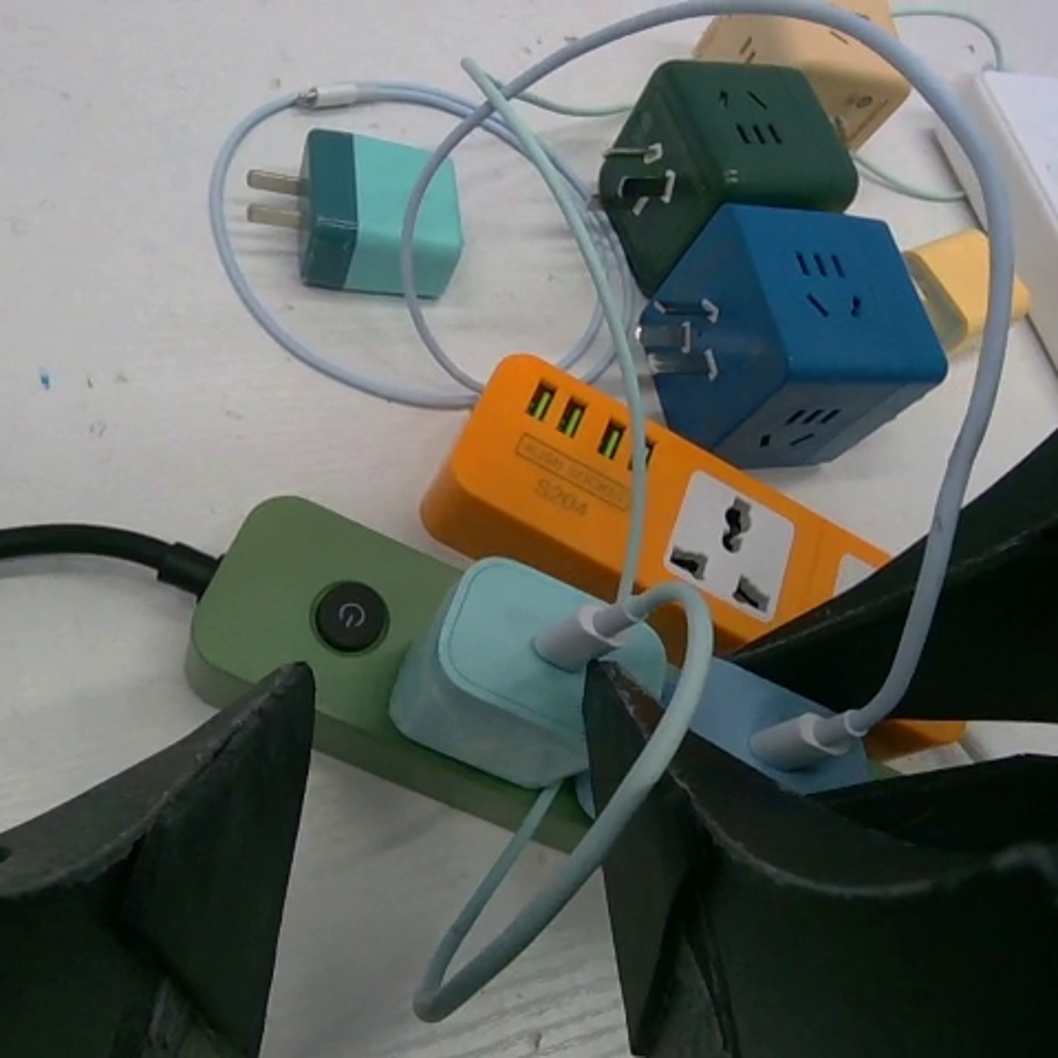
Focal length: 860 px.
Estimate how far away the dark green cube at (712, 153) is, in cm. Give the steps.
Physical size ≈ 7.6 cm
Opposite edges: (601, 203), (821, 106)
Size in the image = √((821 − 601)² + (203 − 106)²) = 240 px
Distance from the camera = focal length × physical size / size in the image = 860 × 7.6 / 240 = 27.2 cm
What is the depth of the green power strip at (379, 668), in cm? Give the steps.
Physical size ≈ 5.1 cm
Opposite edges: (341, 760), (428, 555)
Size in the image = √((428 − 341)² + (760 − 555)²) = 223 px
Distance from the camera = focal length × physical size / size in the image = 860 × 5.1 / 223 = 19.7 cm
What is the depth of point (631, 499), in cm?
22.5
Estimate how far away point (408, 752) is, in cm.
18.3
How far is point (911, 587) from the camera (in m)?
0.136
